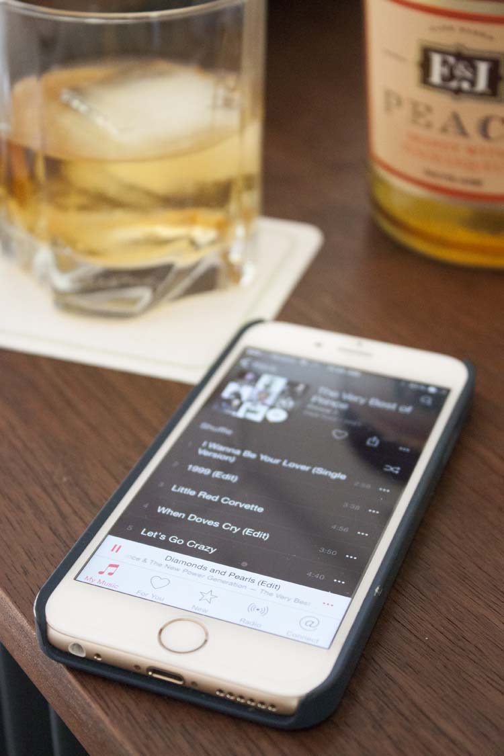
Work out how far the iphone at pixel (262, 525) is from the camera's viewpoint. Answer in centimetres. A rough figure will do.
~34 centimetres

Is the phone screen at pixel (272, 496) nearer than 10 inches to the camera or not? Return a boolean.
False

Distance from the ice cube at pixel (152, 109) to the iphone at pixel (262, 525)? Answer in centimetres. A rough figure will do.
~14 centimetres

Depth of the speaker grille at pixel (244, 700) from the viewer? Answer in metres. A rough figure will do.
~0.31 metres

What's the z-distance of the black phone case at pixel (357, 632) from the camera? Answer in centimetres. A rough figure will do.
~31 centimetres

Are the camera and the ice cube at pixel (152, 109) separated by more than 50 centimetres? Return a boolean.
False

